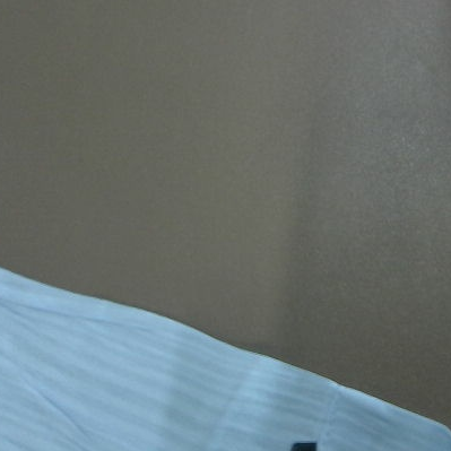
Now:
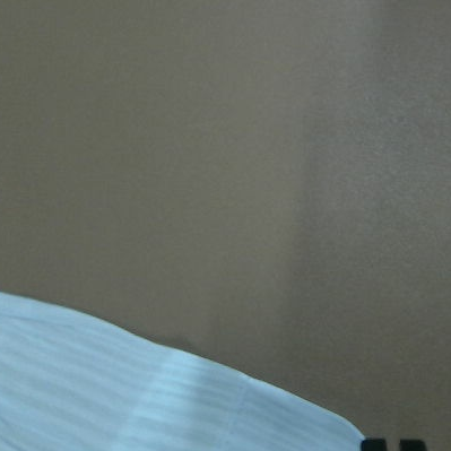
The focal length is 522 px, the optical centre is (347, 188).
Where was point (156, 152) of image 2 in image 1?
[230, 148]
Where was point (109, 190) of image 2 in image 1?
[182, 187]
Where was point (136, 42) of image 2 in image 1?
[203, 34]
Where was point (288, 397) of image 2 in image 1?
[383, 407]
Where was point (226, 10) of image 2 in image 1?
[296, 2]
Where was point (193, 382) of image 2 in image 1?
[282, 391]
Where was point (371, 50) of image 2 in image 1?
[449, 45]
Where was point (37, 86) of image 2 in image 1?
[102, 78]
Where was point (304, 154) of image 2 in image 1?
[385, 152]
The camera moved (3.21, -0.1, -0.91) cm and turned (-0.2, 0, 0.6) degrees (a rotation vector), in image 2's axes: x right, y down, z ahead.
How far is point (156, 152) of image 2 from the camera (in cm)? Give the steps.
Match in image 1: (230, 148)
Lens distortion: small
With the camera's turn undone = (230, 148) rotated by (0.2, 0, -0.6) degrees = (230, 147)
Disparity in x = 230 - 156 = 74 px
Pixels from centre = 230 - 347 = -117 px
Depth = (focal length × move right - pixels from centre × move ahead) / disparity = (522 × 3.21 - (-117) × (-0.91)) / 74 = (1675.62 - 106.47) / 74 = 1569.15 / 74 = 21.2 cm
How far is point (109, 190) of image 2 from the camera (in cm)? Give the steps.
Match in image 1: (182, 187)
Lens distortion: small
With the camera's turn undone = (182, 187) rotated by (0.2, 0, -0.6) degrees = (182, 187)
Disparity in x = 182 - 109 = 73 px
Pixels from centre = 182 - 347 = -165 px
Depth = (focal length × move right - pixels from centre × move ahead) / disparity = (522 × 3.21 - (-165) × (-0.91)) / 73 = (1675.62 - 150.15) / 73 = 1525.47 / 73 = 20.9 cm
